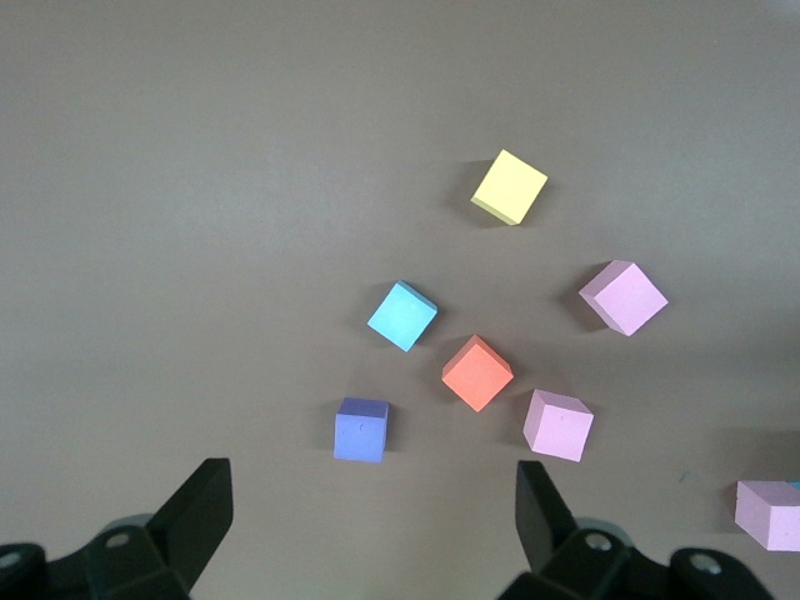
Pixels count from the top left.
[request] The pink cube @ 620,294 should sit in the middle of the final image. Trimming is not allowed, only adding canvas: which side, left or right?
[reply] right
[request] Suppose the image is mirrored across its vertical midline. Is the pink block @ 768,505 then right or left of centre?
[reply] left
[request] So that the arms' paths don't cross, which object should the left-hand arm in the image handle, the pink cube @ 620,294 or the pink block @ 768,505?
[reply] the pink cube
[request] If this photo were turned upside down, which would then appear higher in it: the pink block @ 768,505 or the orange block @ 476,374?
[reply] the pink block
